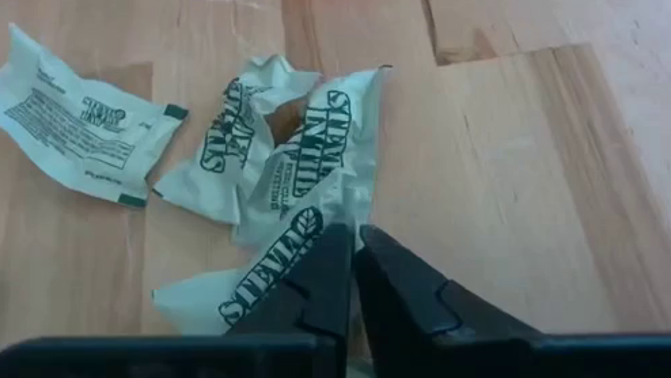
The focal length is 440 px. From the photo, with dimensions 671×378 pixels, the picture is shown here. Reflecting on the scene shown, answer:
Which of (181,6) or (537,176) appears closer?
(537,176)

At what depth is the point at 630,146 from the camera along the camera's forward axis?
114mm

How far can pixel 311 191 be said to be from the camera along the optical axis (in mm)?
114

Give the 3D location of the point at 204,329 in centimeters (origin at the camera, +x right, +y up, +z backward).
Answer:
(-3.2, -3.4, -10.8)

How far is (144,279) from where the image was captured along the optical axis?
115 mm

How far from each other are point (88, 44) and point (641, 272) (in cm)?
17.3

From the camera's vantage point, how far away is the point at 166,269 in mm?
115

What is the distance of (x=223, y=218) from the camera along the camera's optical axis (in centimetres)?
11.5

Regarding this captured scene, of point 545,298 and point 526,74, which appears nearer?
point 545,298

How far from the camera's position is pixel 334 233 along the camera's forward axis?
0.328 ft

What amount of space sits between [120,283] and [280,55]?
0.079 m

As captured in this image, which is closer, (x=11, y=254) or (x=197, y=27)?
(x=11, y=254)

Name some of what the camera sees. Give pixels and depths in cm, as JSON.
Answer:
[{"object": "crumpled packet", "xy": [295, 182], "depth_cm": 11.5}]

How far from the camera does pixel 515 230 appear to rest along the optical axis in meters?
0.110

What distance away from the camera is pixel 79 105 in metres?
0.126

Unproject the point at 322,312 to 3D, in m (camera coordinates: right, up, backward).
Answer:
(-0.002, -0.018, -0.065)

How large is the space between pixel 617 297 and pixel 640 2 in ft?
0.283

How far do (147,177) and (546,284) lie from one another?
0.353ft
